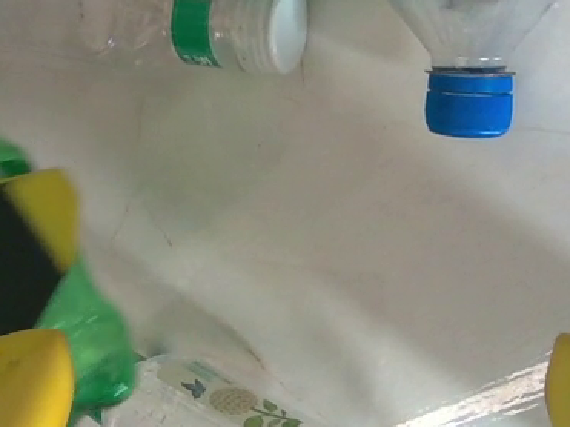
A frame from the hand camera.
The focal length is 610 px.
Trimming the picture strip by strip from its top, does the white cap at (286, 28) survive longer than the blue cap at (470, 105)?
no
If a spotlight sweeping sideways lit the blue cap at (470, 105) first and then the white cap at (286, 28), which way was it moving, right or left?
left
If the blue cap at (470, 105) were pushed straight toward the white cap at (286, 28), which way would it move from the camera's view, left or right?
left
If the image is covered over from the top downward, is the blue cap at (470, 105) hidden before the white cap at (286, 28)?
no
